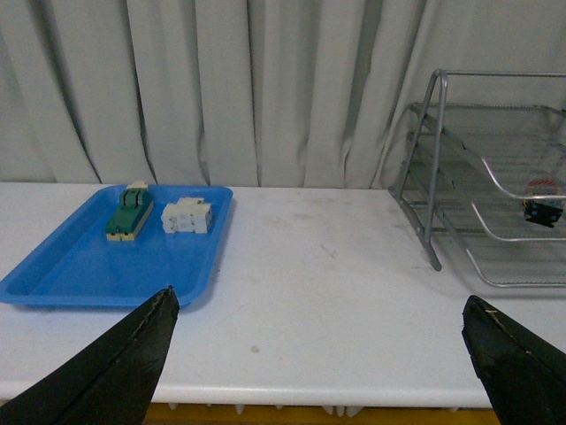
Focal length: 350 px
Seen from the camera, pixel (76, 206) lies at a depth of 26 inches.
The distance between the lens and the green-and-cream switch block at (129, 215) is 23 inches.
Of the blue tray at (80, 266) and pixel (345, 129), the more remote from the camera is pixel (345, 129).
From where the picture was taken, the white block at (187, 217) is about 23 inches away.
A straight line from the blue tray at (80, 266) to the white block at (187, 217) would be 7 inches long.
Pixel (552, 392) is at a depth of 3 inches.
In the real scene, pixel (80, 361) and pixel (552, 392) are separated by 4 inches, point to point.
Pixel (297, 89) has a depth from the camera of 25 inches.
